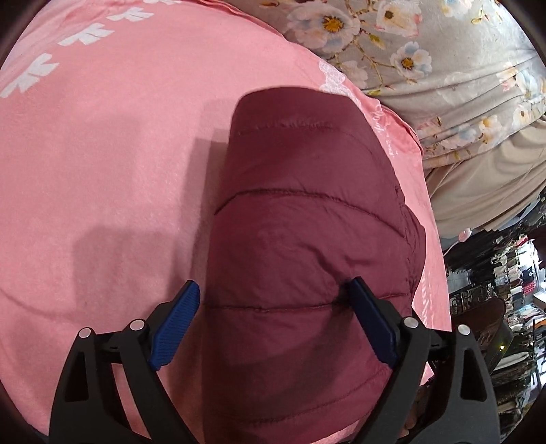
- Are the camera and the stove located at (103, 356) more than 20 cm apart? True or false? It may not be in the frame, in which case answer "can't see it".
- can't see it
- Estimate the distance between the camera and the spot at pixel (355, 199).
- About 12.1 cm
